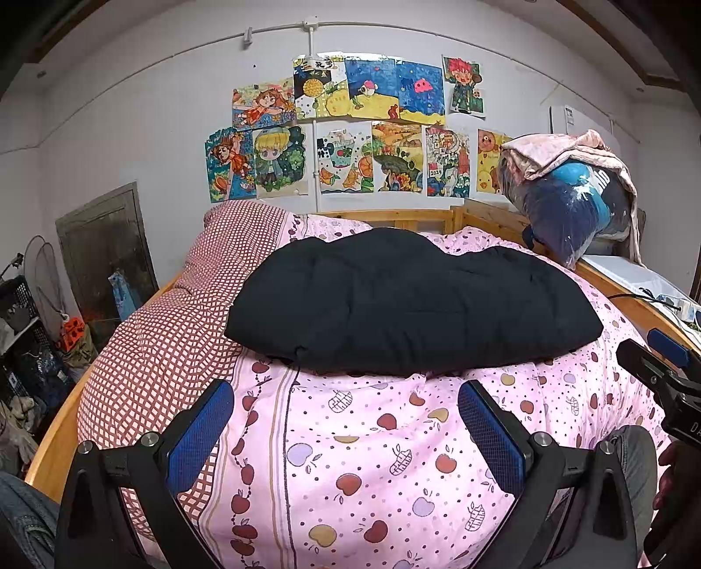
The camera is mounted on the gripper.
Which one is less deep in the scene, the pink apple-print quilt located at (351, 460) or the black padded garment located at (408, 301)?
The pink apple-print quilt.
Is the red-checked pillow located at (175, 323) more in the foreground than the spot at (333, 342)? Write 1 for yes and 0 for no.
0
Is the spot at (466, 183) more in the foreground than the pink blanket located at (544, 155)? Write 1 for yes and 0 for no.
0
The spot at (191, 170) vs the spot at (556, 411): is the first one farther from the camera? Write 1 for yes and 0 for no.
1
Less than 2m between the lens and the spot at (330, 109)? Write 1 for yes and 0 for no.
1
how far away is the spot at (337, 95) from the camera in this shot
Approximately 0.968m.
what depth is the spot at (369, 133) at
Approximately 1.072m.
